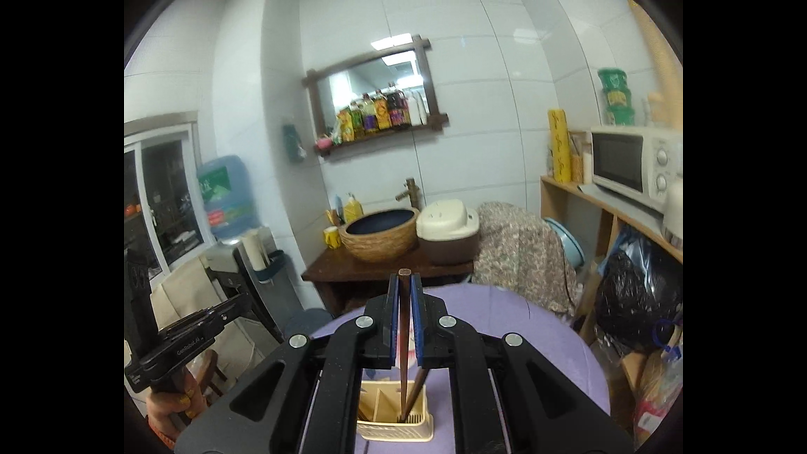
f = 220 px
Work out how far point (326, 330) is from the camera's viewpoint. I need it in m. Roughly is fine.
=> I'd estimate 0.56m.
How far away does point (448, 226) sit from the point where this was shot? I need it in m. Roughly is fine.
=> That's 0.72m.
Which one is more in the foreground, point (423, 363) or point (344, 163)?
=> The nearer one is point (423, 363).
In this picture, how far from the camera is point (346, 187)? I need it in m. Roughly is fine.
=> Roughly 1.25m.
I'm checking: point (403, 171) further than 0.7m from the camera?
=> Yes.
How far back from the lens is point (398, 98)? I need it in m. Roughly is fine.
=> I'd say 0.93m.
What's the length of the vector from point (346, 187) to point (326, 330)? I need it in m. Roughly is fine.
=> My estimate is 0.89m.
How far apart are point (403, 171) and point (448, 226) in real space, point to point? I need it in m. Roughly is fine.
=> My estimate is 0.56m.
